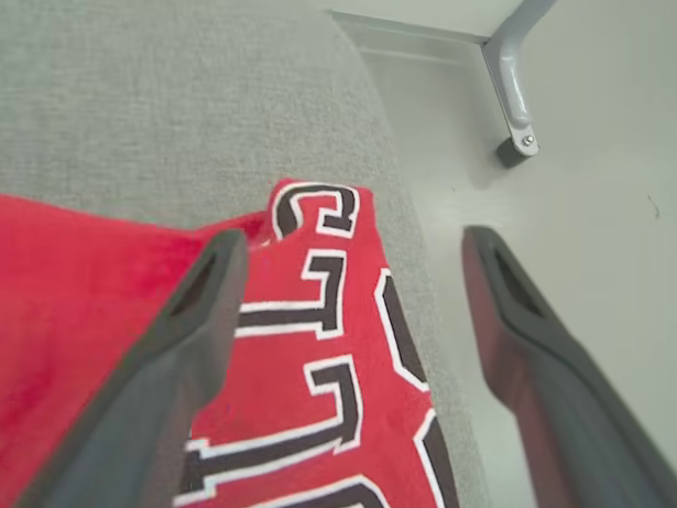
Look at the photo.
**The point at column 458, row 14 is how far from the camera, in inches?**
About 28.4 in.

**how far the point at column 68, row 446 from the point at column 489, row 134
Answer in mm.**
About 813 mm.

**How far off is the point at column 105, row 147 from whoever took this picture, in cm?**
About 21.7 cm.

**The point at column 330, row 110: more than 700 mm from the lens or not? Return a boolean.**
False

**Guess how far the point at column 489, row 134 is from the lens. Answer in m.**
About 0.810 m.

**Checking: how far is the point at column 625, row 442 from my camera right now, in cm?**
About 6.6 cm.

